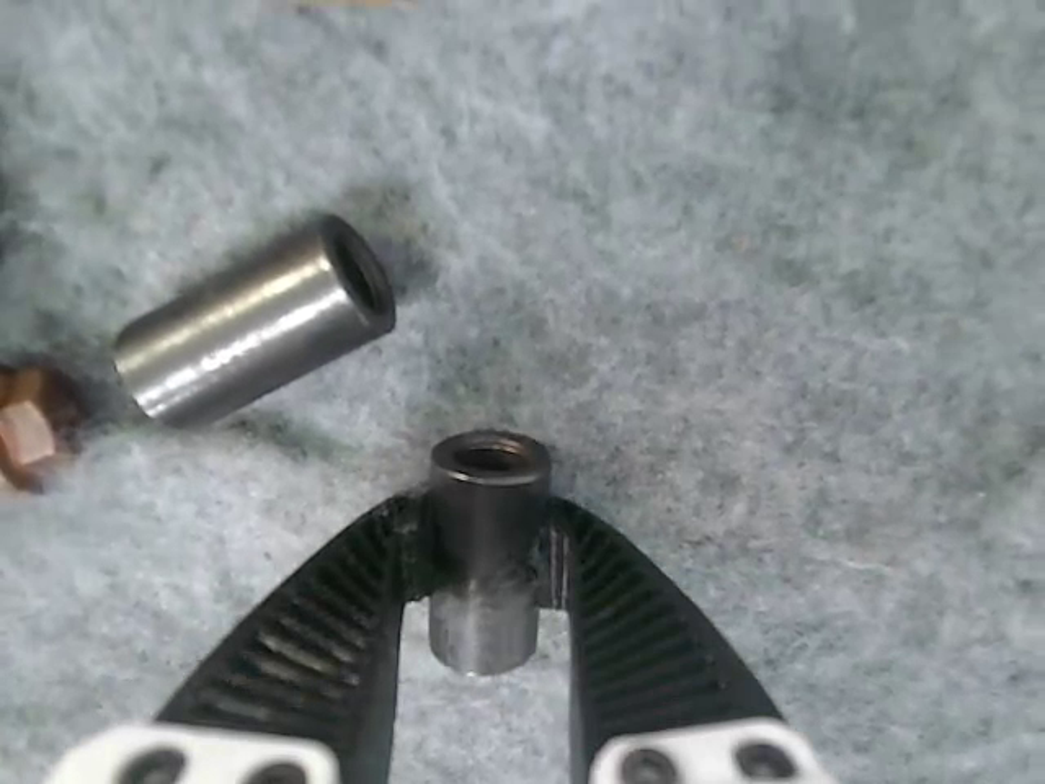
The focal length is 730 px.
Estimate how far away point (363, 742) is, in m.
0.079
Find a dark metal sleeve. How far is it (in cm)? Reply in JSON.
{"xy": [487, 629], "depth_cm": 11.0}
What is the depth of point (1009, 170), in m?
0.100
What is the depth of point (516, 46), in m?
0.097
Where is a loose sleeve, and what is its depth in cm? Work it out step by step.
Pixel: (253, 342)
Edge pixels: (127, 391), (378, 259)
Span in the image = sqrt((378 - 127)**2 + (391 - 259)**2) = 284 px
Physical span ~ 3.8 cm
Depth = focal length * physical span / span in the image = 730 * 3.8 / 284 = 9.8 cm
